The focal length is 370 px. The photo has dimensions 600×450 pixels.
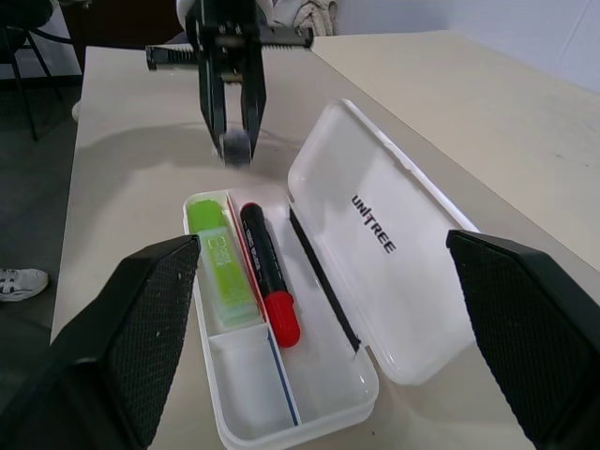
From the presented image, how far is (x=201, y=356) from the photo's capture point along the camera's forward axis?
0.221 m

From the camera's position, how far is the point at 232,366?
0.215m

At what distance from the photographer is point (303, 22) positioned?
4.201 ft

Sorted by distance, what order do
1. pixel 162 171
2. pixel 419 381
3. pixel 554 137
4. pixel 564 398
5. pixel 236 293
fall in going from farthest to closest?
pixel 554 137, pixel 162 171, pixel 236 293, pixel 419 381, pixel 564 398

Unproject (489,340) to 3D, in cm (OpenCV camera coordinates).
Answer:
(4.3, 2.5, 8.0)

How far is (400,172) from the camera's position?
8.70 inches

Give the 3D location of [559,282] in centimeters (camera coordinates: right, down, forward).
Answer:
(4.8, 1.0, 6.7)

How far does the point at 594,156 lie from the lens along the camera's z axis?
454 millimetres

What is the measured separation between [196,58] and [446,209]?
186 millimetres

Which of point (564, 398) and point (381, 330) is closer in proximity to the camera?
point (564, 398)

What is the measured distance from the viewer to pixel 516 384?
71 mm

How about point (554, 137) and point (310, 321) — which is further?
point (554, 137)

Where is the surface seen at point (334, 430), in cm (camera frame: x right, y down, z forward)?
(2.0, 10.5, 18.8)

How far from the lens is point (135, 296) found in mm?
66

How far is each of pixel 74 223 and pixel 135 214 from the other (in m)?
0.048

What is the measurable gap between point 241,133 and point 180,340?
17.5 cm

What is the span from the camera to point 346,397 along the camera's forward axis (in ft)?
0.661

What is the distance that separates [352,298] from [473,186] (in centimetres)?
23.2

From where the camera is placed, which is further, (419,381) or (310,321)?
(310,321)

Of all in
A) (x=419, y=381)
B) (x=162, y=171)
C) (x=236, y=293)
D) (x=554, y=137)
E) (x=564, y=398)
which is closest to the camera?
(x=564, y=398)

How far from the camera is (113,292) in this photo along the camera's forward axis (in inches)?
2.62

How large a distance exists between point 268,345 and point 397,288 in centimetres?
8.6
